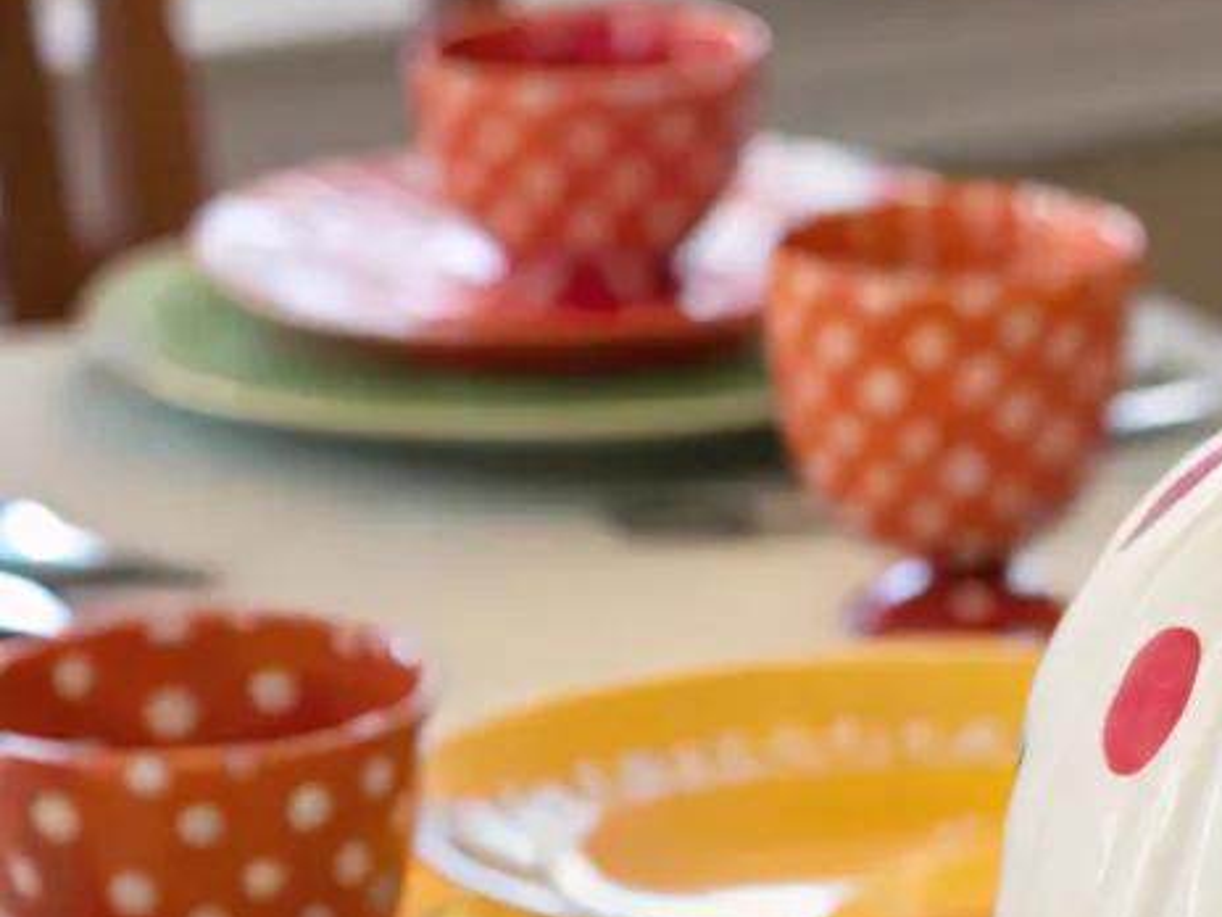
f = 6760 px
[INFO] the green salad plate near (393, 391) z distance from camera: 2.21 m
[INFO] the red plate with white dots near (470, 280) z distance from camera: 2.28 m
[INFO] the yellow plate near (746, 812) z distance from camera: 1.86 m
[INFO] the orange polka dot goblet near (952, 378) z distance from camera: 2.01 m
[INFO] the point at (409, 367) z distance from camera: 2.23 m
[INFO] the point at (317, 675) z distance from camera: 1.77 m
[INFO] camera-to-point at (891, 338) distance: 2.01 m
